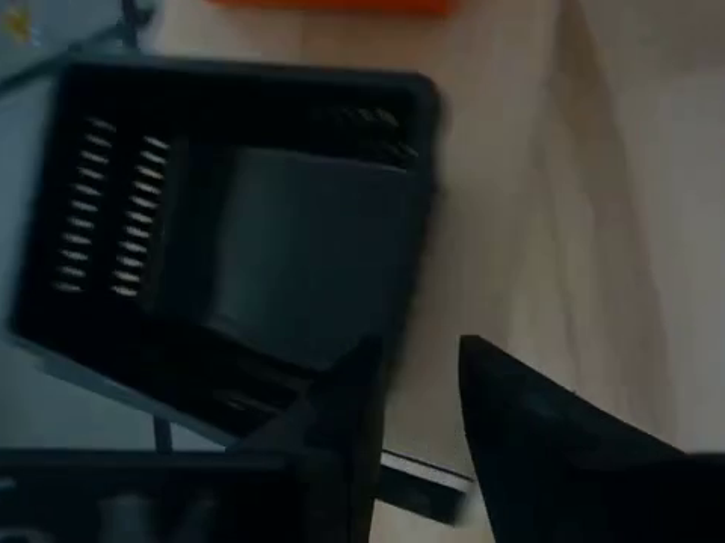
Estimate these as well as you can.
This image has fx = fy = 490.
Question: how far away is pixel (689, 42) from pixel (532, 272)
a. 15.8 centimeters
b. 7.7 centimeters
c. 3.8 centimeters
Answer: a. 15.8 centimeters

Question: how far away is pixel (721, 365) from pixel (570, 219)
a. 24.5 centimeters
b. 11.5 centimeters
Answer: b. 11.5 centimeters

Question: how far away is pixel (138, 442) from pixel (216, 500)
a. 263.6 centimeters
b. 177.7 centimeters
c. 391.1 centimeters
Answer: b. 177.7 centimeters

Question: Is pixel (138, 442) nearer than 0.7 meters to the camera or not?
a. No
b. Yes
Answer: a. No

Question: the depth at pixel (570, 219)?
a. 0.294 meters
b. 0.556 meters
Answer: a. 0.294 meters

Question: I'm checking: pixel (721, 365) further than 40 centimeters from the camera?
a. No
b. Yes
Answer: a. No

